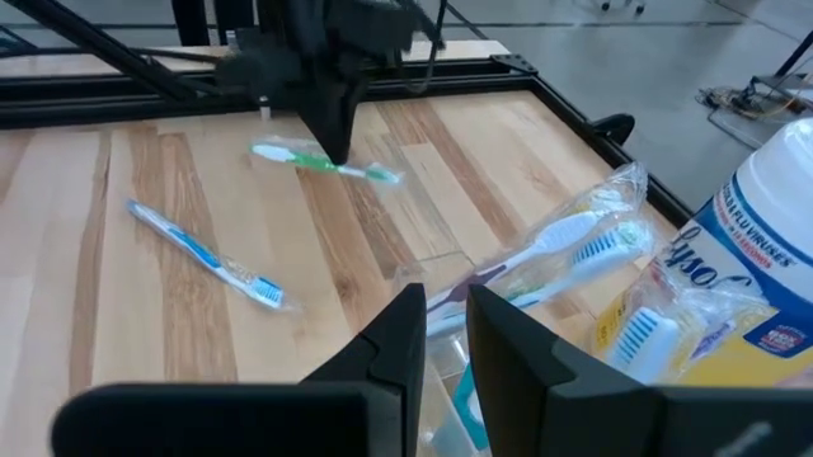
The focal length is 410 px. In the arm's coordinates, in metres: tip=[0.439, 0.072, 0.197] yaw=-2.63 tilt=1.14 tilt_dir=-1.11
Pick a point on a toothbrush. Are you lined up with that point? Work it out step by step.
Toothbrush: at (252, 284)
Spot straight below the gripper: below the picture
Gap right in the picture ≈ -0.113 m
Gap up in the picture ≈ 0.140 m
Picture right, in the arm's axes = (cos(yaw), sin(yaw)) = (cos(-2.63), sin(-2.63)) = (-0.872, -0.490)
Picture up, in the arm's axes = (-sin(yaw), cos(yaw)) = (0.490, -0.872)
Move = gap right × picture right + gap up × picture up = -0.113 × (-0.872, -0.490) + 0.140 × (0.490, -0.872) = (0.167, -0.067) m
New position = tip + move = (0.439, 0.072) + (0.167, -0.067) = (0.606, 0.005) m
Distance to move = √(0.167² + (-0.067)²) = 0.180 m
Lined up (within 0.02 m)? 0.180 ≥ 0.02, so no
